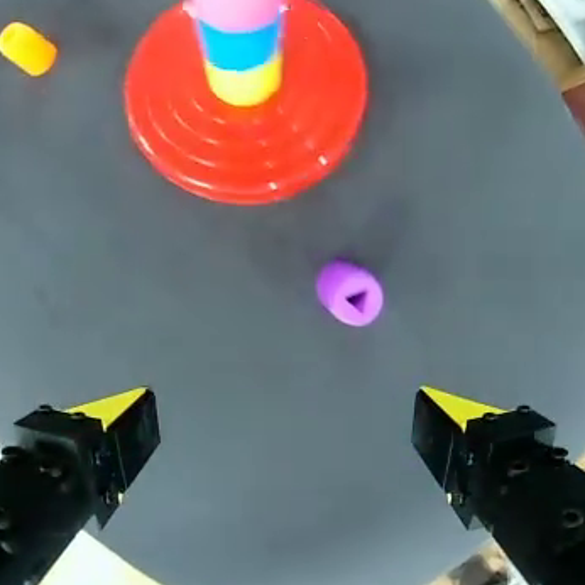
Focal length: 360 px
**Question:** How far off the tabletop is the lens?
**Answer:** about 25.1 centimeters

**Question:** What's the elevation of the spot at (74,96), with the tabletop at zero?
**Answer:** about 0.0 centimeters

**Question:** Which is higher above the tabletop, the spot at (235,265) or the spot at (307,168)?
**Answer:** the spot at (307,168)

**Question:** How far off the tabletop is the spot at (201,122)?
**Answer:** about 2.5 centimeters

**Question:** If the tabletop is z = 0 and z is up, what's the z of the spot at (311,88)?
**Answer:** about 2.4 centimeters

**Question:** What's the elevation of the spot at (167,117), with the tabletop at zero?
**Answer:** about 2.4 centimeters

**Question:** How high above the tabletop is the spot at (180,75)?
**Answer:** about 2.5 centimeters

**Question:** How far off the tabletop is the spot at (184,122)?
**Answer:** about 2.4 centimeters

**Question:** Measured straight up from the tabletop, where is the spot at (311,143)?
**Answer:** about 2.3 centimeters

